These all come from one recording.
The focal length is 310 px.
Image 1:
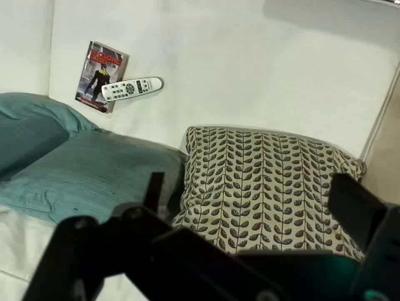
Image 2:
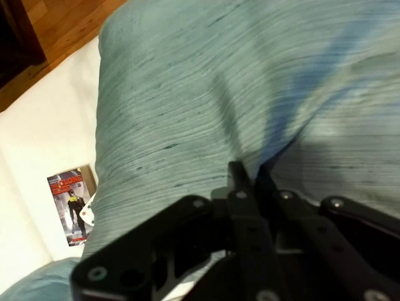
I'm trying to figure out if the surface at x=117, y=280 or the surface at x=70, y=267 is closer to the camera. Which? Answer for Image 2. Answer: the surface at x=117, y=280
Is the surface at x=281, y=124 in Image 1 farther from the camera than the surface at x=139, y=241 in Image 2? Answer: yep
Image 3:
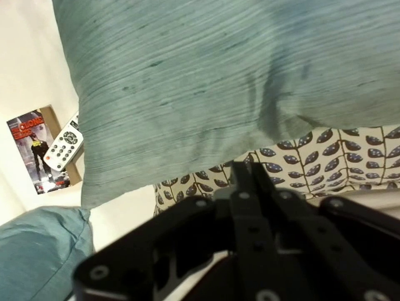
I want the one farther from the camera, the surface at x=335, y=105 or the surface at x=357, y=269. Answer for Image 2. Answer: the surface at x=335, y=105
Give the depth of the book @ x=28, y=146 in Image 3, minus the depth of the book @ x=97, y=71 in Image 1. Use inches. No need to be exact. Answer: -8 in
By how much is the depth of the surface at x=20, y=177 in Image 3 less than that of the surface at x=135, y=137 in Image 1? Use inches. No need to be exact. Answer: 7 in
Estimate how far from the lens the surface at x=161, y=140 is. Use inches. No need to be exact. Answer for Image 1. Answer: ~35 in
